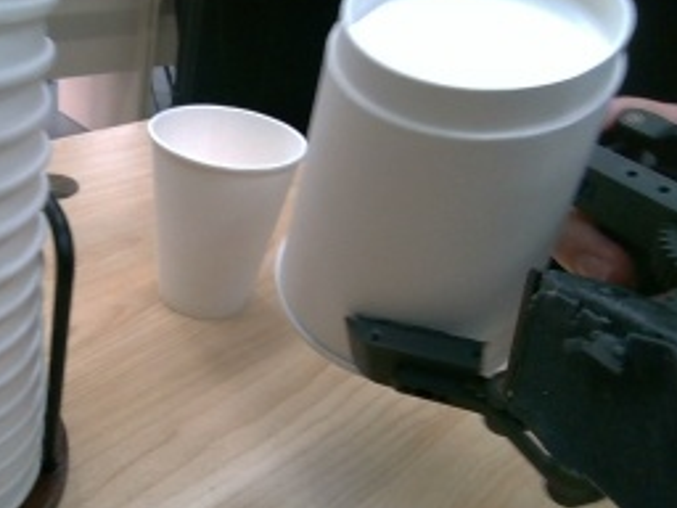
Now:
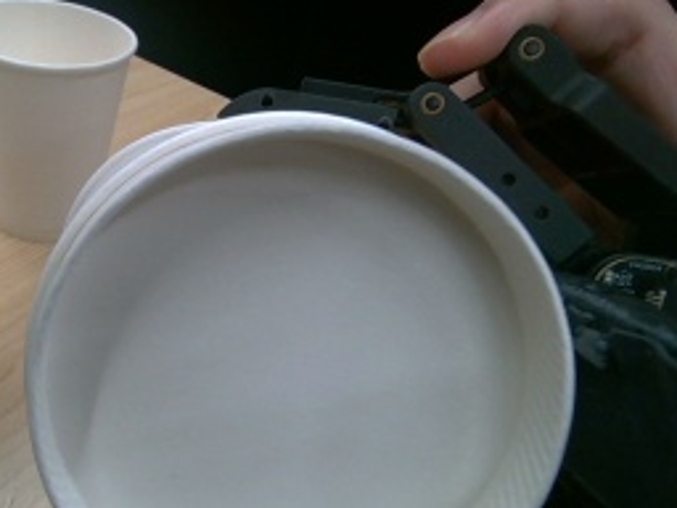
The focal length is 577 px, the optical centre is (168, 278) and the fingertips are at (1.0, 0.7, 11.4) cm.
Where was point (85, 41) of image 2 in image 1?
[262, 145]
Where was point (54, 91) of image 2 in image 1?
[233, 188]
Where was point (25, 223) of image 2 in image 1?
[190, 301]
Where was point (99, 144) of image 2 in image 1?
[264, 234]
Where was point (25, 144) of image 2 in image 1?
[200, 231]
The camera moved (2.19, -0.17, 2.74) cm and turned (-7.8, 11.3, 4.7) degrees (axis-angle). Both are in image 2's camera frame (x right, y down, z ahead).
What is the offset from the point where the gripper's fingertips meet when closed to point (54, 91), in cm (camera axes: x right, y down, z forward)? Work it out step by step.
Same point in image 1: (233, 188)
Lens distortion: small
Corrected for the turn = (233, 188) rotated by (7.8, -11.3, -4.7) degrees = (108, 105)
Disparity in x = 108 - 54 = 54 px
Pixels from centre = 108 - 168 = -60 px
Depth = (focal length × move right - pixels from centre × move ahead) / disparity = (577 × 2.19 - (-60) × 2.74) / 54 = (1263.63 - (-164.4)) / 54 = 1428.03 / 54 = 26.4 cm
Right of the camera = (x - centre x) × depth / focal length = (54 - 168) × 26.4 / 577 = -5.2 cm
Down from the camera = (y - centre y) × depth / focal length = (91 - 278) × 26.4 / 577 = -8.6 cm
Offset = (right, down, depth) - fingertips = (-5.2, -8.6, 26.4) - (1.0, 0.7, 11.4) = (-6.2, -9.3, 15.0) cm
Between the fingers? no
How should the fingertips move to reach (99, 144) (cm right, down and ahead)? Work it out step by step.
Same point in image 1: (264, 234)
Lens distortion: small
Corrected for the turn = (264, 234) rotated by (7.8, -11.3, -4.7) degrees = (143, 151)
Disparity in x = 143 - 99 = 44 px
Pixels from centre = 143 - 168 = -25 px
Depth = (focal length × move right - pixels from centre × move ahead) / disparity = (577 × 2.19 - (-25) × 2.74) / 44 = (1263.63 - (-68.5)) / 44 = 1332.13 / 44 = 30.3 cm
Right of the camera = (x - centre x) × depth / focal length = (99 - 168) × 30.3 / 577 = -3.6 cm
Down from the camera = (y - centre y) × depth / focal length = (144 - 278) × 30.3 / 577 = -7.0 cm
Offset = (right, down, depth) - fingertips = (-3.6, -7.0, 30.3) - (1.0, 0.7, 11.4) = (-4.6, -7.7, 18.9) cm
Between the fingers? no
